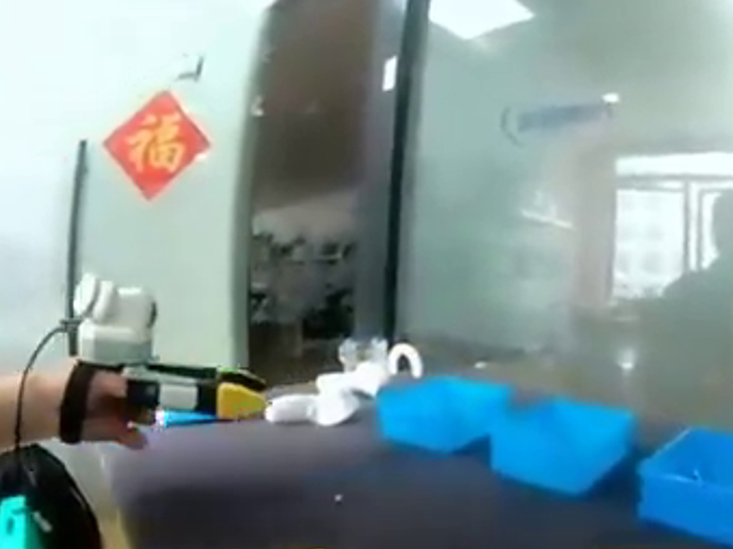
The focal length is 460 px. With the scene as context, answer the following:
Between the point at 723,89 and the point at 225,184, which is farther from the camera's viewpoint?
the point at 225,184

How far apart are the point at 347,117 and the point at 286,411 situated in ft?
3.360

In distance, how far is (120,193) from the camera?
1597 mm

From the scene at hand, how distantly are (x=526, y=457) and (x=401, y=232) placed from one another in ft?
2.461

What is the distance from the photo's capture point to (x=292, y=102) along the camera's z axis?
65.28 inches

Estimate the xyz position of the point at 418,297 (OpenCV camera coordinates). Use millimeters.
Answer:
(120, 52, 1054)

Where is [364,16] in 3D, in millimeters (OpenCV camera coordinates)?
(-52, -853, 1347)

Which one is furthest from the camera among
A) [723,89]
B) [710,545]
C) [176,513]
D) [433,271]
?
[433,271]

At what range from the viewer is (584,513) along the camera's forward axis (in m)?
0.331

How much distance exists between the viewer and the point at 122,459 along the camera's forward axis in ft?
1.518

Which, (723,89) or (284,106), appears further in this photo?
(284,106)

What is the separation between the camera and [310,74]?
1578 millimetres

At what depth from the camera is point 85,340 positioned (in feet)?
1.105

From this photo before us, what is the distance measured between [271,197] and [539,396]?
4.319ft

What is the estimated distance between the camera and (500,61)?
880 mm

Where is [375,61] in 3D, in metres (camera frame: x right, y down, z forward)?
(-0.003, -0.578, 1.153)

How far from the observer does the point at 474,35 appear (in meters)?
0.938

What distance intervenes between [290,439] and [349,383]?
0.231 metres

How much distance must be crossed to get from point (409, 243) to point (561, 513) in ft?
2.617

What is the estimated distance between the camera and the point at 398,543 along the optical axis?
309mm

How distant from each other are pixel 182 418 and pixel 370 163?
0.764m

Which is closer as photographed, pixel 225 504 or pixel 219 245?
pixel 225 504

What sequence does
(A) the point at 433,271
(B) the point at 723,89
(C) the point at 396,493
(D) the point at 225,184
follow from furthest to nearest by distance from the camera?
(D) the point at 225,184 → (A) the point at 433,271 → (B) the point at 723,89 → (C) the point at 396,493
